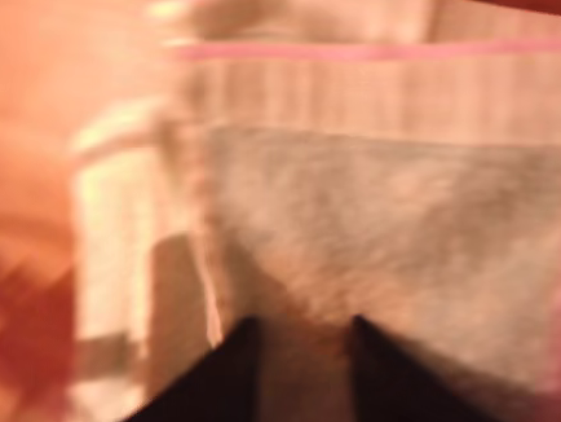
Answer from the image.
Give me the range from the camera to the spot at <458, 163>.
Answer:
119 mm.
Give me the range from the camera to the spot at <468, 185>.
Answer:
119 mm.
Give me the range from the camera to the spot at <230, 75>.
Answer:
134 mm.
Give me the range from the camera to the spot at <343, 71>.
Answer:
126 mm.
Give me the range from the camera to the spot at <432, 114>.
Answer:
120 mm.
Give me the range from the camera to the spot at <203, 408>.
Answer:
91 mm.
